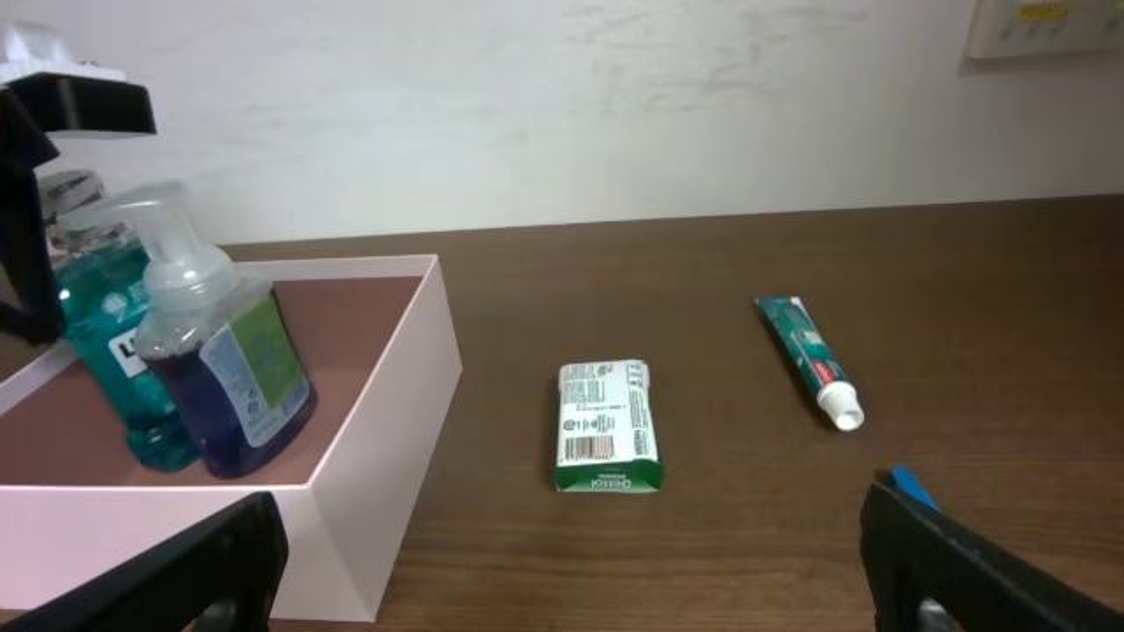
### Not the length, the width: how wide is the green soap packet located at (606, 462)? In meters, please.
0.051 meters.

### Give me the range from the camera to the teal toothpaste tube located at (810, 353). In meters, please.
0.364 meters.

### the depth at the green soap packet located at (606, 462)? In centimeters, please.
29.1 centimeters.

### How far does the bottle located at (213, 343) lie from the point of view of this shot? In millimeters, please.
302 millimeters.

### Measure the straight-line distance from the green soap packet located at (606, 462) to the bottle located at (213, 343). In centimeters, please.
21.8 centimeters.

